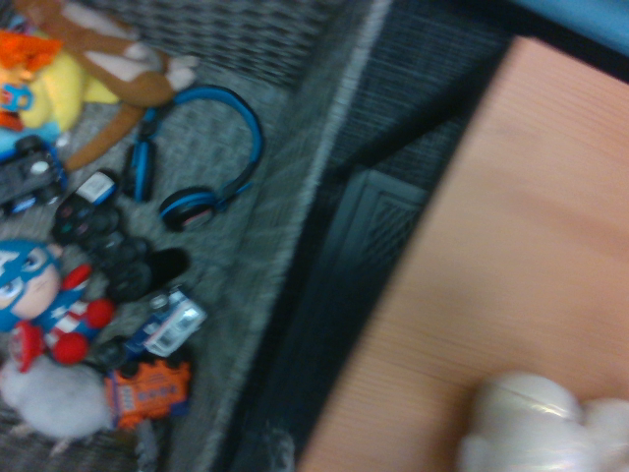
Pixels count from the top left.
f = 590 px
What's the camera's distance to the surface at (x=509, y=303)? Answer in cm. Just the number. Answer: 28.3
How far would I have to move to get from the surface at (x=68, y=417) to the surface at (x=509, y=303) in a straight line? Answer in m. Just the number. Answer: 0.287
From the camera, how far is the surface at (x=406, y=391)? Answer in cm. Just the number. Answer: 28.0
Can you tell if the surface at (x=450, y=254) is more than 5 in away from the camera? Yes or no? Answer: yes
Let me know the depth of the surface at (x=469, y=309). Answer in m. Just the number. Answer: 0.283
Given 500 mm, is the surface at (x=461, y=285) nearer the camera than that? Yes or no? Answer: yes
